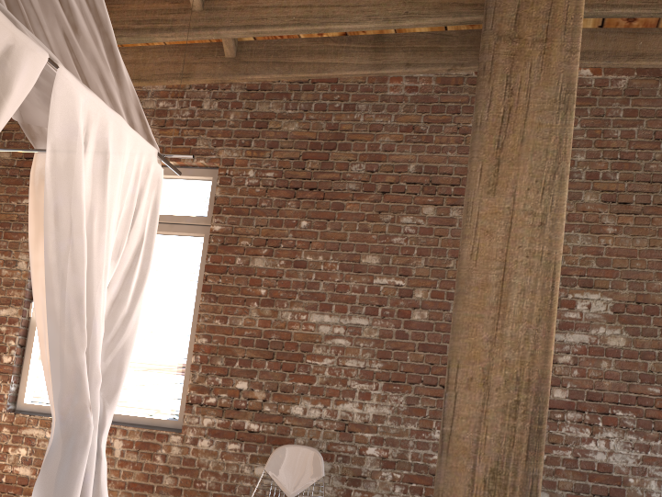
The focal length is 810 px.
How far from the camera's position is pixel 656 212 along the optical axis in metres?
4.83

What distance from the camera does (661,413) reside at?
4.53m

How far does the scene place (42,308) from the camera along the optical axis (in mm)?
3480

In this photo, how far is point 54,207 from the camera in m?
2.92

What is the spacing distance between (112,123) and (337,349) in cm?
233

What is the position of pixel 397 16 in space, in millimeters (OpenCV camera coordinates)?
(370, -1303, 4797)

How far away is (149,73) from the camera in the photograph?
577 cm

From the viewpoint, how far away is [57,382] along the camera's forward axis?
3.08m

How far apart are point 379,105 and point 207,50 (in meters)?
1.27

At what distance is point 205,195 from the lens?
561cm

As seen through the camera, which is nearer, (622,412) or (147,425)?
(622,412)

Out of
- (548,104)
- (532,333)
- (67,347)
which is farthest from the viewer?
(67,347)

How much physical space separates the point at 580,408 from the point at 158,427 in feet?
8.82

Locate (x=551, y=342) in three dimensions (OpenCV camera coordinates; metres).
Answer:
(0.61, 0.26, 2.22)

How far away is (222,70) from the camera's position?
5.65m

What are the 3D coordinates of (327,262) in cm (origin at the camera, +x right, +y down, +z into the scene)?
(-2, 9, 519)

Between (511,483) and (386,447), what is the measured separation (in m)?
2.74

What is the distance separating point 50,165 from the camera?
288 centimetres

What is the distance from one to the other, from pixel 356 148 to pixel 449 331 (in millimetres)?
1345

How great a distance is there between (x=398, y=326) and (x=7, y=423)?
274 cm

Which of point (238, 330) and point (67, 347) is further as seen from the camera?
point (238, 330)

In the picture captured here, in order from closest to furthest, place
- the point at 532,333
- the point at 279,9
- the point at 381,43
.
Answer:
the point at 532,333 → the point at 279,9 → the point at 381,43
